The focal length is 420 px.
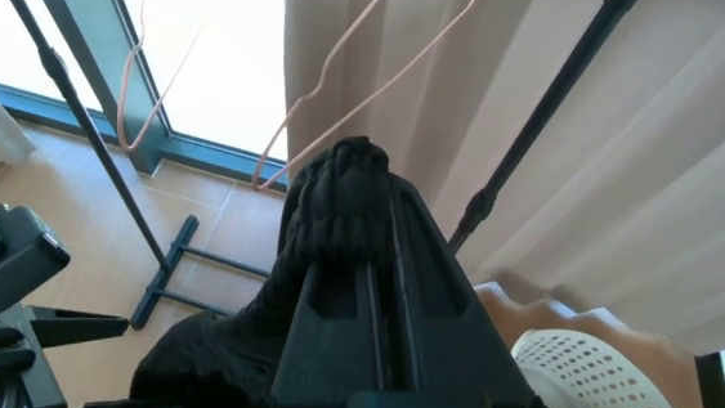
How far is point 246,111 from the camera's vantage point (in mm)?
1395

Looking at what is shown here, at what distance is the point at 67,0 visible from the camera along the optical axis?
0.965 metres

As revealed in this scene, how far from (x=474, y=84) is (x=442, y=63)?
7.6cm

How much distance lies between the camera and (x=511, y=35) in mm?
653

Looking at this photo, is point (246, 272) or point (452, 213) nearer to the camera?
point (452, 213)

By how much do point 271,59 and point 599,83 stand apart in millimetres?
824

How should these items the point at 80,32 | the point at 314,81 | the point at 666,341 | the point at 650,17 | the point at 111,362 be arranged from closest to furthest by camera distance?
the point at 650,17
the point at 314,81
the point at 80,32
the point at 111,362
the point at 666,341

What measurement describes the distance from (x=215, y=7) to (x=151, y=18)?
237mm

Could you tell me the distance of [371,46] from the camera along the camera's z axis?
0.758 metres

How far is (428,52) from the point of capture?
0.780 meters

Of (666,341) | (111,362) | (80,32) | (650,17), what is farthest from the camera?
(666,341)

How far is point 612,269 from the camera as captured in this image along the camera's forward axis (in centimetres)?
115.6

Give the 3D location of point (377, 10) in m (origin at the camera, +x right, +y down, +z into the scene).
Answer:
(0.025, -0.318, 0.693)

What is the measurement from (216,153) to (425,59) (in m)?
1.018

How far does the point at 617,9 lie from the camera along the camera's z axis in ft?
1.175

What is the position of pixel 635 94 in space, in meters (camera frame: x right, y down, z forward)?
(0.443, -0.178, 0.700)

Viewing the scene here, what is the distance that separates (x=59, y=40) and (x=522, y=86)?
1382mm

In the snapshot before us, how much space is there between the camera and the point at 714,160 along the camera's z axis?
756 mm

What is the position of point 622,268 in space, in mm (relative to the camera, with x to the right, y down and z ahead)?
(690, 171, 1141)

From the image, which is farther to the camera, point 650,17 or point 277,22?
point 277,22

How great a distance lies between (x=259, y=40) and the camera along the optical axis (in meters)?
1.129

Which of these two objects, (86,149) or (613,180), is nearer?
(613,180)

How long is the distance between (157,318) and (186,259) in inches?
8.31
